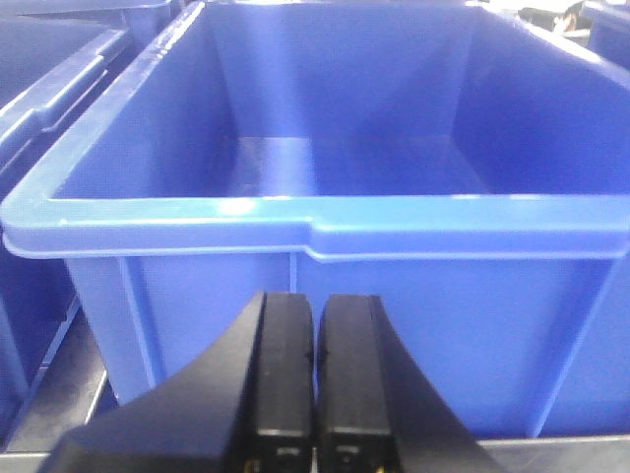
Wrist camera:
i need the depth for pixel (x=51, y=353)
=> Pixel (x=51, y=353) sits about 31.7 centimetres away.
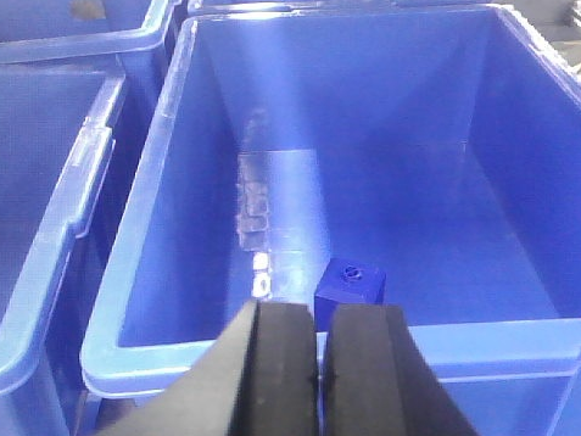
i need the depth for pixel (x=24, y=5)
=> Pixel (x=24, y=5) sits about 84.0 centimetres away.
